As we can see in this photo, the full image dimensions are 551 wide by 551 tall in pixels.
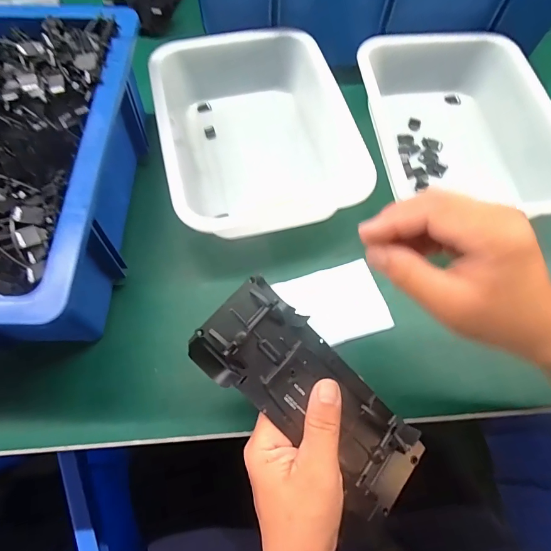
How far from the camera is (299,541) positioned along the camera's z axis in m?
0.219

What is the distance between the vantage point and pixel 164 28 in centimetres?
50.9

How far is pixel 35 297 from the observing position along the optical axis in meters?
0.227

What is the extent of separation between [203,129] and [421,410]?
1.252ft

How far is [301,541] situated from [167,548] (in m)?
0.327

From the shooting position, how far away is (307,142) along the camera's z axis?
429mm

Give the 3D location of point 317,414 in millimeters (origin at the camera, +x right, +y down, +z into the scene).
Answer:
(28, 93, 250)

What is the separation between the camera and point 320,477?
8.97 inches

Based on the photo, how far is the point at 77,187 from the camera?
267 mm

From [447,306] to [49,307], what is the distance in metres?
0.234

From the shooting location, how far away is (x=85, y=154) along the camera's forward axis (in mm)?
278

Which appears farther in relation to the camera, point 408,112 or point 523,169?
point 408,112

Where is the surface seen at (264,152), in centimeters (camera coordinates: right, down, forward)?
(-1.3, -14.1, 43.0)

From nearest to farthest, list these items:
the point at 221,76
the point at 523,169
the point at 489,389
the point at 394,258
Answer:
the point at 394,258 < the point at 489,389 < the point at 523,169 < the point at 221,76

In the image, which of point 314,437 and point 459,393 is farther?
point 459,393

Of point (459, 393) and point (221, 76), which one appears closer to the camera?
point (459, 393)

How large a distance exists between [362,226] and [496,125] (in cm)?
32.8

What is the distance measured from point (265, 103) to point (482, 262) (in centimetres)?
35.6

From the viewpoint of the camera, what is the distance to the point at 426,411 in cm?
35.5

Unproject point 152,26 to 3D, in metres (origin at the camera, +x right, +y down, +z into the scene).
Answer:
(-0.165, -0.336, 0.504)

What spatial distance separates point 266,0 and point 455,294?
38.2cm

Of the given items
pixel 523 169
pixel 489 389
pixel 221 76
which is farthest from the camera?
pixel 221 76

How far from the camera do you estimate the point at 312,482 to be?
0.741 ft
